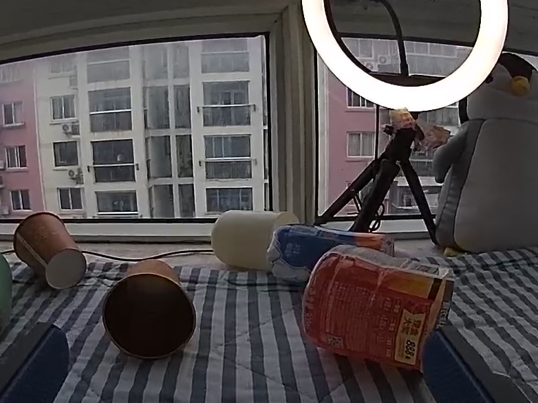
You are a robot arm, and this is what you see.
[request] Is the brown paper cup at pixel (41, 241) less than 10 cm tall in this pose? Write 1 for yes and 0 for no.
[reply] 1
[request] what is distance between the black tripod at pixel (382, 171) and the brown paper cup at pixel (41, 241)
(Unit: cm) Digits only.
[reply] 41.9
